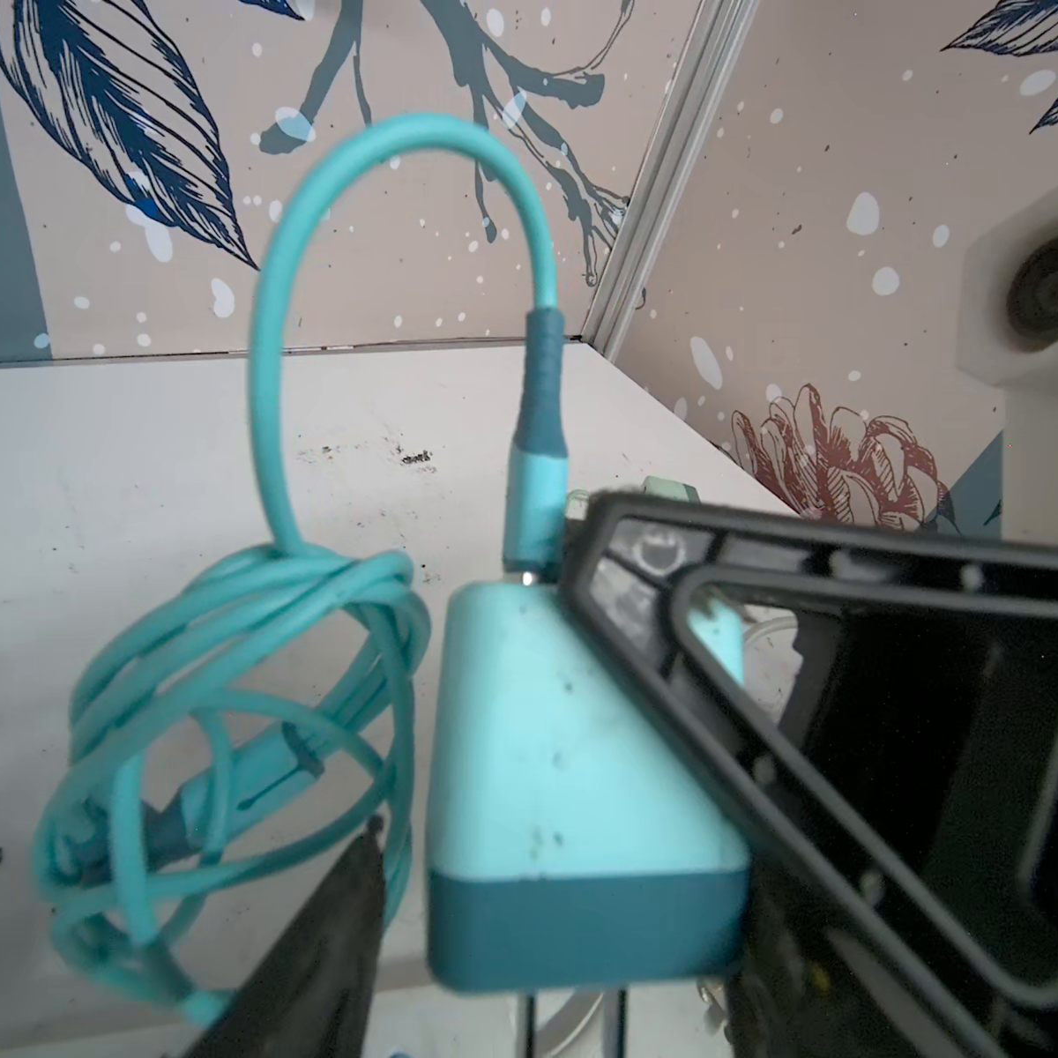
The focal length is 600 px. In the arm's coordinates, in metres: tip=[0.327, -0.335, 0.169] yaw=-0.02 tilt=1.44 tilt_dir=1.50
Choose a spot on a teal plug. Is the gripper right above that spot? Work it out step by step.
Teal plug: pixel (571, 778)
Going straight down, the gripper lands at: (543, 853)
Error right in the picture ≈ -0.008 m (measured parallel to the ground, though from here the point appears right of the landing spot)
Error up in the picture ≈ -0.008 m (measured parallel to the ground, though from here the point appears above the landing spot)
Picture right, in the arm's axes = (cos(yaw), sin(yaw)) = (cos(-0.02), sin(-0.02)) = (1.000, -0.020)
Picture up, in the arm's axes = (-sin(yaw), cos(yaw)) = (0.020, 1.000)
Move = error right × picture right + error up × picture up = -0.008 × (1.000, -0.020) + (-0.008) × (0.020, 1.000) = (-0.008, -0.008) m
Goal = tip + move = (0.327, -0.335) + (-0.008, -0.008) = (0.319, -0.343) m
Length of the move = √((-0.008)² + (-0.008)²) = 0.011 m
Lined up (within 0.02 m)? 0.011 < 0.02, so yes
